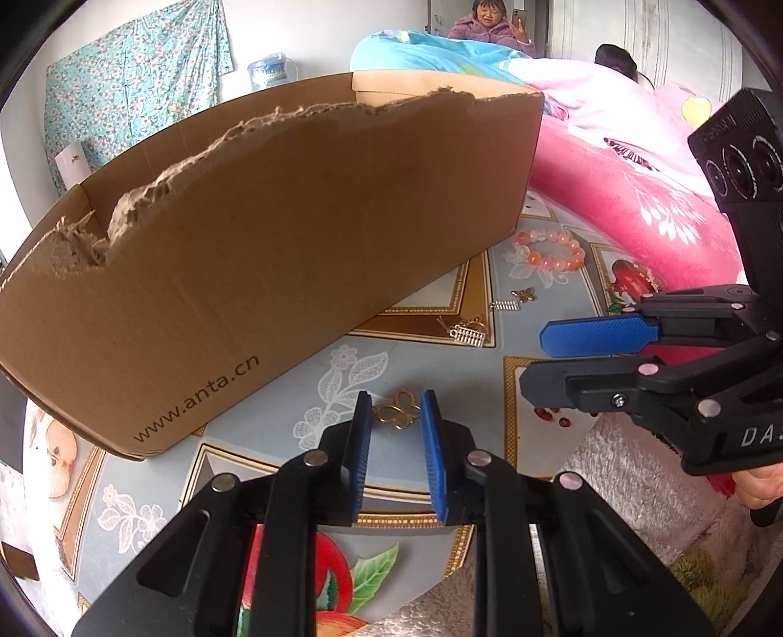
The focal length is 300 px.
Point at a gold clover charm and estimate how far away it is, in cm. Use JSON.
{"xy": [398, 417], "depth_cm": 12.7}
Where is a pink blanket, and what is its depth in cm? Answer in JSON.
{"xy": [636, 206], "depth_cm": 22.2}
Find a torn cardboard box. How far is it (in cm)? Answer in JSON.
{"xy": [294, 235], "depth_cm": 9.6}
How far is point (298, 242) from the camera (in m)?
0.100
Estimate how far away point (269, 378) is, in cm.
13.5
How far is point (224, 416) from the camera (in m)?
0.127
